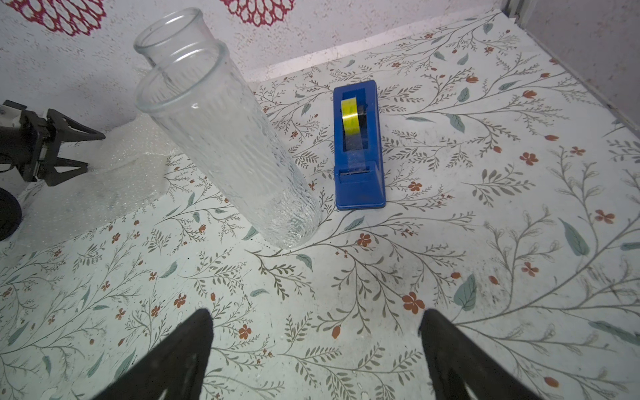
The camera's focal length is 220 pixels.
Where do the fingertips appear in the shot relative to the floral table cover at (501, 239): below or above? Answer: Below
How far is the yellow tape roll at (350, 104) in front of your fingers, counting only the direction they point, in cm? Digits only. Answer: 22.1
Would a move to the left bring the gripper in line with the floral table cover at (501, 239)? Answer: No
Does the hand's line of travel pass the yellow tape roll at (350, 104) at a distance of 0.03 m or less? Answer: No
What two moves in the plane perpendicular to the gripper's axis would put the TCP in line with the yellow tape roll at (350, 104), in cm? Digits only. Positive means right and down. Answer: [3.6, -6.0]
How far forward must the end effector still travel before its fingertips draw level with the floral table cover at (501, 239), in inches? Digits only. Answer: 4.8
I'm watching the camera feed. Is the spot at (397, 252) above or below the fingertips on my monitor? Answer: Above
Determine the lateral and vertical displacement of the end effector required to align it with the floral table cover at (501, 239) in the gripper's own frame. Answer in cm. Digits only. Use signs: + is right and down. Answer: [18.4, 4.9]
